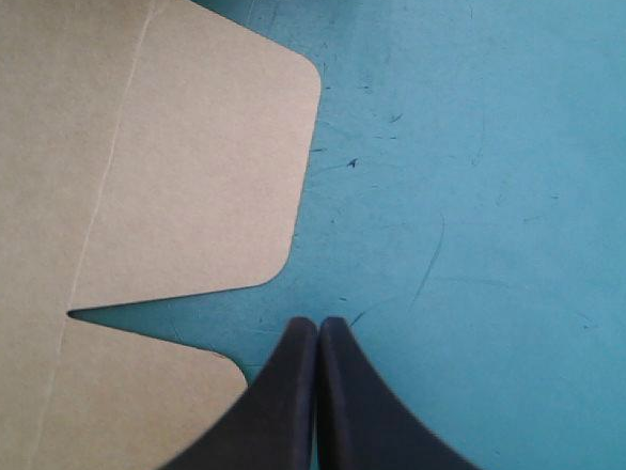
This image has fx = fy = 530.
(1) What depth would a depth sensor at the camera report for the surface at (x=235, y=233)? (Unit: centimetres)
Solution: 26.4
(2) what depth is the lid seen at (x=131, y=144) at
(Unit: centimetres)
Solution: 27.1
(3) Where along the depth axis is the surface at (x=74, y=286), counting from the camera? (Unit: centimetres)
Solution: 26.0
